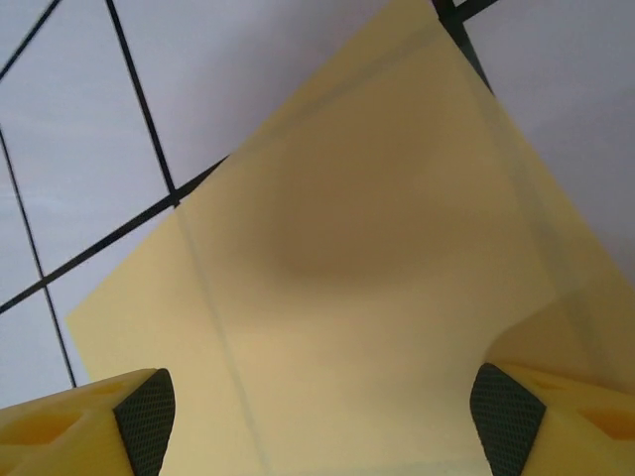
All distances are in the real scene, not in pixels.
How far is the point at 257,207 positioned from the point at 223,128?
28mm

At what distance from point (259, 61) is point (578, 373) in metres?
0.112

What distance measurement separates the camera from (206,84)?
0.407ft

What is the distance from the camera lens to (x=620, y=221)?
0.076 meters

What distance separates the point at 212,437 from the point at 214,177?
0.091 meters

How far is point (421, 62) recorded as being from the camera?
9.2cm

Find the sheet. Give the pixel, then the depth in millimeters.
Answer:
(367, 248), 103 millimeters

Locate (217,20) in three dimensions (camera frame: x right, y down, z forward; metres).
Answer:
(-0.031, -0.068, 0.119)

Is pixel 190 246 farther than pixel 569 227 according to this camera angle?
Yes

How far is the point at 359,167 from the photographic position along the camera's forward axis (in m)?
0.102

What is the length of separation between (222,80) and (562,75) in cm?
9.1

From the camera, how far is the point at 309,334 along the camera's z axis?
4.49 inches

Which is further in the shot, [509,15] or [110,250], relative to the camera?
[110,250]

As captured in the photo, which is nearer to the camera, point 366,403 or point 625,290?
point 625,290

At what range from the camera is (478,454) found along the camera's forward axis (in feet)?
0.308

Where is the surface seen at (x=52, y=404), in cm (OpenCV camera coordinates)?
(-5.0, 3.0, 7.3)

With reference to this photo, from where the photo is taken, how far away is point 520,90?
0.270ft

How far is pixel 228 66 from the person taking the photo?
11.9 cm
